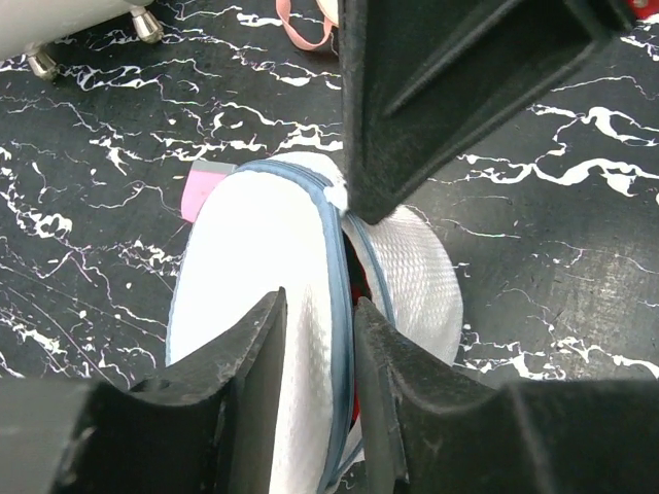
Query: Want to know: the bag @ (275, 236) or the small pink block, nearer the gripper tips?
A. the bag
B. the small pink block
Result: A.
